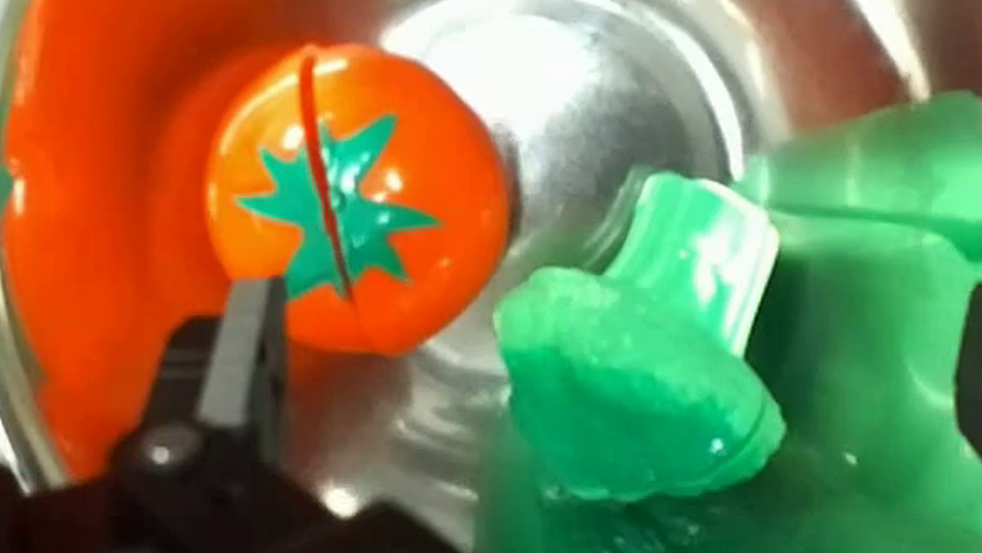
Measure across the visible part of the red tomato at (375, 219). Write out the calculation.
Physical span ~ 6.0 cm
Edges: (245, 89), (463, 307)
Apparent span = sqrt((463 - 245)**2 + (307 - 89)**2) = 308 px
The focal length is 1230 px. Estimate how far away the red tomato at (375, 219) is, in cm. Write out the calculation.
Distance = focal length * physical span / apparent span = 1230 * 6.0 / 308 = 24.0 cm
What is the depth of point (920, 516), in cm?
19.9
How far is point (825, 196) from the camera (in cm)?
23.2
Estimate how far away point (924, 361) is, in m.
0.205
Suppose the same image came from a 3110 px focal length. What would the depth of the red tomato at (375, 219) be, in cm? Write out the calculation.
Distance = focal length * physical span / apparent span = 3110 * 6.0 / 308 = 60.6 cm
